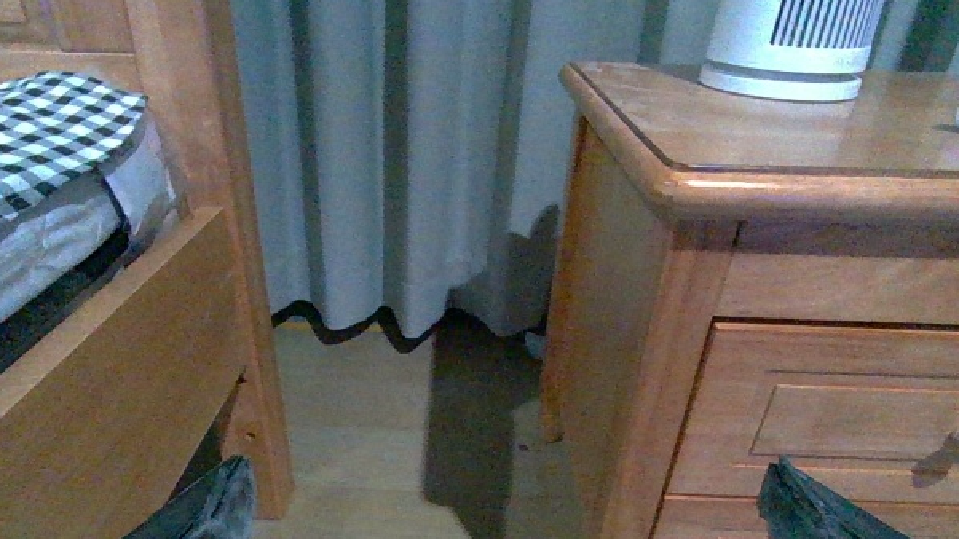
**Question:** Tell me if the black-and-white checked cover at pixel (x=18, y=136) is further right than the fingers. Yes or no?
**Answer:** No

**Question:** How far to go forward till I'm level with the black-and-white checked cover at pixel (x=18, y=136)? Roughly is fine. Write numbers in words.
**Answer:** Thirty-one centimetres

